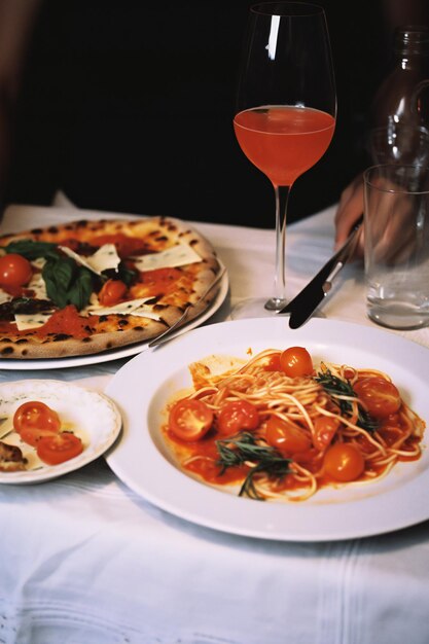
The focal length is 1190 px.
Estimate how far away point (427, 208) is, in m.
0.936
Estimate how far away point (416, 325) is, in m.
0.958
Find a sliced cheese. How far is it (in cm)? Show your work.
Position in the image: (127, 309)
Edge pixels: (87, 309), (158, 316)
Apparent size = √((158 - 87)² + (316 - 309)²) = 71 px
True size ≈ 5.8 cm
Depth = focal length · true size / apparent size = 1190 · 5.8 / 71 = 97.2 cm
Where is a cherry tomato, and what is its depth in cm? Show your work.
Position in the image: (378, 396)
Edge pixels: (357, 381), (396, 410)
Apparent size = √((396 - 357)² + (410 - 381)²) = 49 px
True size ≈ 3.4 cm
Depth = focal length · true size / apparent size = 1190 · 3.4 / 49 = 82.6 cm
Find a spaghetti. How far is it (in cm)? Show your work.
Position in the image: (292, 425)
Edge pixels: (165, 429), (424, 425)
Apparent size = √((424 - 165)² + (429 - 425)²) = 259 px
True size ≈ 17.3 cm
Depth = focal length · true size / apparent size = 1190 · 17.3 / 259 = 79.5 cm
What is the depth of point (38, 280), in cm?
104.3
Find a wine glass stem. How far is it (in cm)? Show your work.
Position in the image: (280, 249)
Edge pixels: (277, 310), (282, 185)
Apparent size = √((282 - 277)² + (310 - 185)²) = 125 px
True size ≈ 10.2 cm
Depth = focal length · true size / apparent size = 1190 · 10.2 / 125 = 97.1 cm
